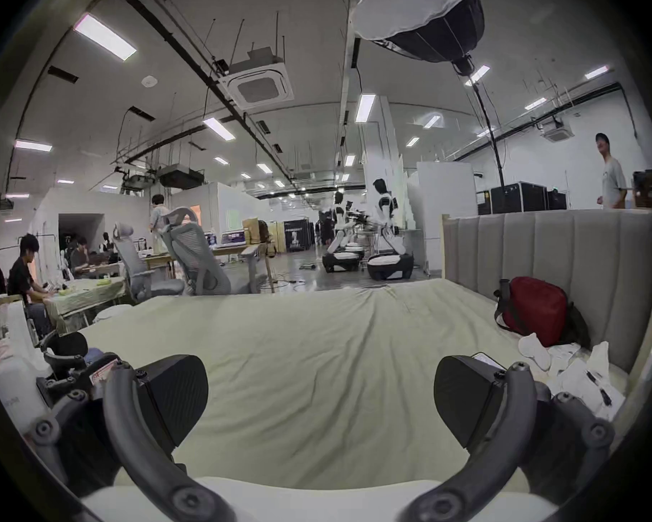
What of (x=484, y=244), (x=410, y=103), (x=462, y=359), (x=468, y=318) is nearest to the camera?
(x=462, y=359)

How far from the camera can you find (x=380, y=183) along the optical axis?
2910 mm

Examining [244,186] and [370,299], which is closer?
[370,299]

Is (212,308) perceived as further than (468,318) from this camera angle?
Yes

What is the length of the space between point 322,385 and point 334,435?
0.14m

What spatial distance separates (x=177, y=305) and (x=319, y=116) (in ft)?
21.99

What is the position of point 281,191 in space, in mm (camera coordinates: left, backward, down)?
(1681, -7314, -2631)

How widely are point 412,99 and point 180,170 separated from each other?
7590 millimetres

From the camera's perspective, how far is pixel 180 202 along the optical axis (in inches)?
233.23

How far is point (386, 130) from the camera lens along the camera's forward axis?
200.01 inches

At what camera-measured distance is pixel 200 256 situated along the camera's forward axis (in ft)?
3.54

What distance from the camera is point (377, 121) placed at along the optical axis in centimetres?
510.7

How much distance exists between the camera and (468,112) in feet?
15.34

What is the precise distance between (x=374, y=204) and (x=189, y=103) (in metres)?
4.84

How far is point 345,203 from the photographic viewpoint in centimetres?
393.2

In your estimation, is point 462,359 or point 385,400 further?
point 385,400

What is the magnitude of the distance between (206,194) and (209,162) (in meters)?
1.37

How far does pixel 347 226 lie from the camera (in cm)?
370.3

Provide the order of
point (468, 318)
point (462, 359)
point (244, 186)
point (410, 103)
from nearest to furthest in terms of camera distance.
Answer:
point (462, 359) < point (468, 318) < point (410, 103) < point (244, 186)

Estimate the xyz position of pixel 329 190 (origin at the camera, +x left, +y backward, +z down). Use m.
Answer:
(-0.146, -7.032, -2.531)

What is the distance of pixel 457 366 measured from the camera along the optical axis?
3.07 inches

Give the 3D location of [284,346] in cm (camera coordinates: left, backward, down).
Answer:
(12.5, -57.1, 25.7)

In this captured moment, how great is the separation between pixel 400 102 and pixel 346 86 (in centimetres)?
265.7
